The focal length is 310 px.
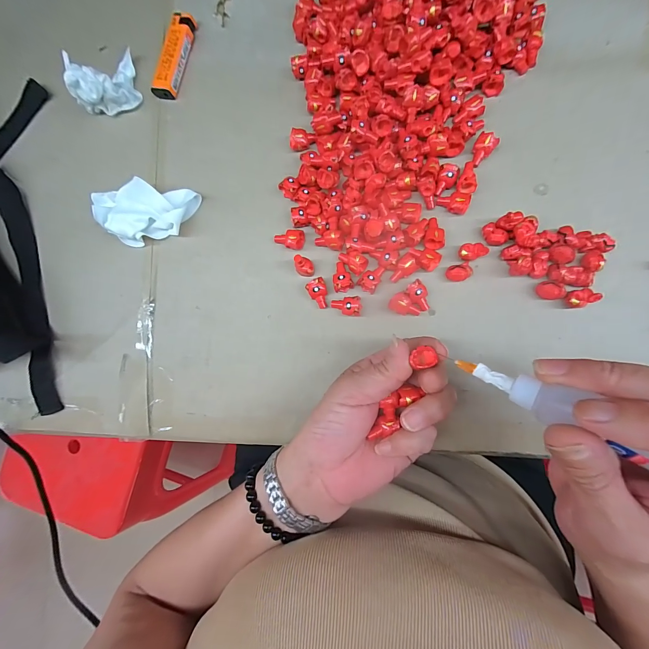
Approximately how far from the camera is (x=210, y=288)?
28.8cm

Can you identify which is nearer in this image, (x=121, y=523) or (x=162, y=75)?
(x=162, y=75)

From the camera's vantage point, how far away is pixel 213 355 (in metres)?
0.282

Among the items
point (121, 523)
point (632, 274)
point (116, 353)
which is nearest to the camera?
point (632, 274)

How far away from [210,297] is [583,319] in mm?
312

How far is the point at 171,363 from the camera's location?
0.290m

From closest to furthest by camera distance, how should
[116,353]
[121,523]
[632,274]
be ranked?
[632,274], [116,353], [121,523]

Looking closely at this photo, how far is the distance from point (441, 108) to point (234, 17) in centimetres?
23.3

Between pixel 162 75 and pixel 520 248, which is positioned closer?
pixel 520 248

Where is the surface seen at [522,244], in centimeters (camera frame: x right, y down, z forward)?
(15.3, -6.2, 24.1)

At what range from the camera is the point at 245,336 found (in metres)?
0.278

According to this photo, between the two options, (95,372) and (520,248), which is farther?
(95,372)

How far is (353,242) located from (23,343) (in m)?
0.342

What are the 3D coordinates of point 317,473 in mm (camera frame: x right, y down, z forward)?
(-4, 100, 211)

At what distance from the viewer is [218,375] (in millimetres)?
280

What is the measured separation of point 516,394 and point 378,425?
90 millimetres

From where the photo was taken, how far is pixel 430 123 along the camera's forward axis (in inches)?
10.08

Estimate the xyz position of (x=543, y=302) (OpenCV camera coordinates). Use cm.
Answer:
(17.7, -1.8, 25.3)

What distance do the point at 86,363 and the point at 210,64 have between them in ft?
1.046

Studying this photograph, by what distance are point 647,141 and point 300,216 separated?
28.5 centimetres

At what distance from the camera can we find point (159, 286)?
297 millimetres

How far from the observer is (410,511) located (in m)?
0.260

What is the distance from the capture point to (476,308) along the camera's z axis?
26.4 centimetres
